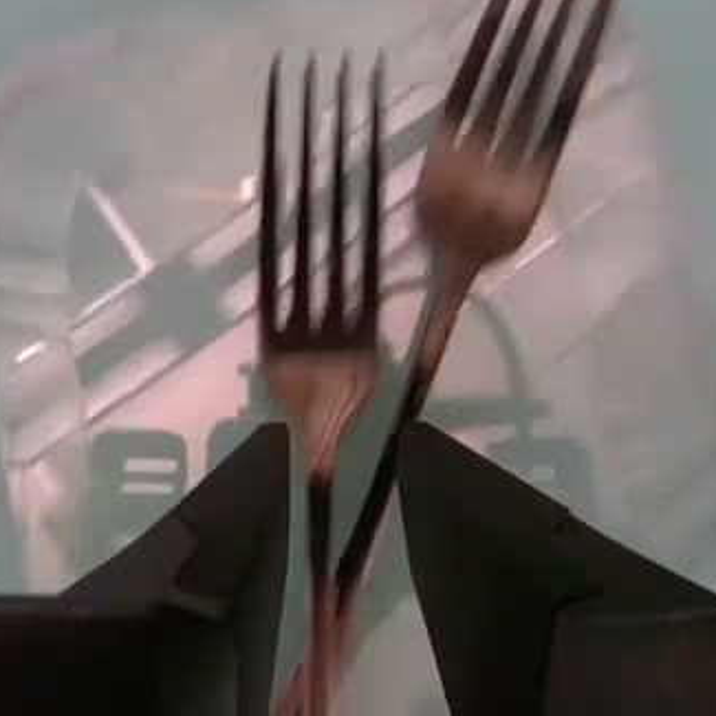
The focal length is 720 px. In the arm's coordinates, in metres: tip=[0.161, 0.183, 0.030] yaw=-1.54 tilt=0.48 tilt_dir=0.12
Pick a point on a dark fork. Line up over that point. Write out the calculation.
Dark fork: pixel (320, 349)
Where the gripper would land: (335, 444)
Error right in the image ~ -0.003 m
Error up in the image ~ 0.018 m
Image right, in the arm's axes = (cos(yaw), sin(yaw)) = (cos(-1.54), sin(-1.54)) = (0.031, -1.000)
Image up, in the arm's axes = (-sin(yaw), cos(yaw)) = (1.000, 0.031)
Move = error right * image right + error up * image up = -0.003 * (0.031, -1.000) + 0.018 * (1.000, 0.031) = (0.018, 0.004) m
Goal = tip + move = (0.161, 0.183) + (0.018, 0.004) = (0.179, 0.187) m
Distance to move = sqrt(0.018**2 + 0.004**2) = 0.018 m
Lined up before the move (within 0.02 m)? 0.018 < 0.02, so yes
